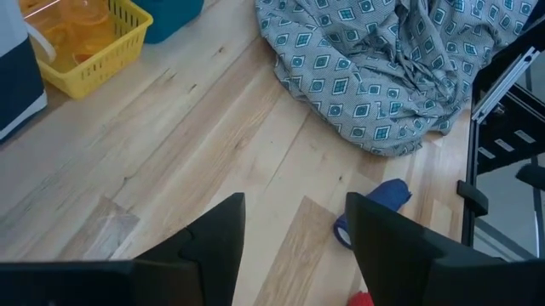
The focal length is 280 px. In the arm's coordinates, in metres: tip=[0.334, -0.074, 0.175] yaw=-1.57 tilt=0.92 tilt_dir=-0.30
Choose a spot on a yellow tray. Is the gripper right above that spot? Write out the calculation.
Yellow tray: pixel (85, 42)
Spot straight below the gripper: (216, 265)
Gap right in the image ≈ -0.166 m
Gap up in the image ≈ 0.209 m
Image right, in the arm's axes = (cos(yaw), sin(yaw)) = (cos(-1.57), sin(-1.57)) = (0.001, -1.000)
Image up, in the arm's axes = (-sin(yaw), cos(yaw)) = (1.000, 0.001)
Move = gap right × image right + gap up × image up = -0.166 × (0.001, -1.000) + 0.209 × (1.000, 0.001) = (0.209, 0.166) m
New position = tip + move = (0.334, -0.074) + (0.209, 0.166) = (0.543, 0.092) m
Length of the move = √(0.209² + 0.166²) = 0.267 m
Lined up (within 0.02 m)? 0.267 ≥ 0.02, so no
